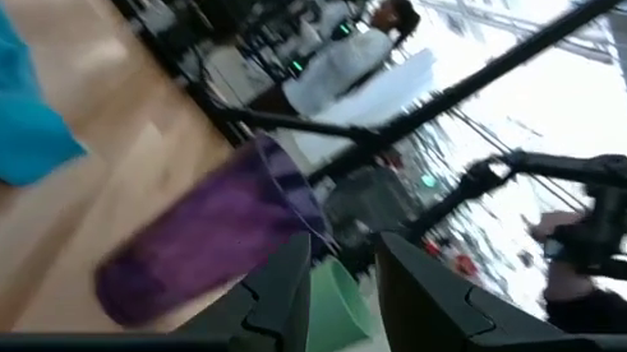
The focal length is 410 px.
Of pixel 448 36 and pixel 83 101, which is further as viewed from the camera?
pixel 448 36

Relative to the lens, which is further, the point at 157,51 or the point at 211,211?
the point at 157,51

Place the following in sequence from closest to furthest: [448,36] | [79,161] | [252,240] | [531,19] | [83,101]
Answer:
1. [252,240]
2. [79,161]
3. [83,101]
4. [531,19]
5. [448,36]

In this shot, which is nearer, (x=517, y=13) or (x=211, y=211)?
(x=211, y=211)

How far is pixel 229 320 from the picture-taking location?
6.1cm

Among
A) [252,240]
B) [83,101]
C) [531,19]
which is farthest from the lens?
[531,19]

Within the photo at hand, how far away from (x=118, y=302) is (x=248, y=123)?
1.740 feet

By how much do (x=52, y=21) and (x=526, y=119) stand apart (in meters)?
4.314

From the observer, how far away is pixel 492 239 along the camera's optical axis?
421.6 cm

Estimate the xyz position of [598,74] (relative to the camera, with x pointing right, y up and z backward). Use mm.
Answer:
(2277, 812, -3296)

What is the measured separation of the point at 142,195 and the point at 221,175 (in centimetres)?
18.6

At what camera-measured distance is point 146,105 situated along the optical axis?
0.552 m

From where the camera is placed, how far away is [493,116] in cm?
427.3

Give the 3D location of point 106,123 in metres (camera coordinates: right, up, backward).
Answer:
(-0.220, 0.056, -0.438)

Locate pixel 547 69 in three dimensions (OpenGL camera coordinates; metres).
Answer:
(2.095, 0.956, -3.703)

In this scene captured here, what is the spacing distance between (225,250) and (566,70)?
4102 mm

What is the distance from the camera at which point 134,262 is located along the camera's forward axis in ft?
0.930

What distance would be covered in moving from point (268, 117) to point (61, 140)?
51.9cm

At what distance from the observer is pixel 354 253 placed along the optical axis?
96.2 cm

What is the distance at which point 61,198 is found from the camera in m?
0.316

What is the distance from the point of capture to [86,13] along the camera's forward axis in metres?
0.541

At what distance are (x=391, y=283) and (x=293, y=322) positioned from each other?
0.099 ft

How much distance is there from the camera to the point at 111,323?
0.957 feet
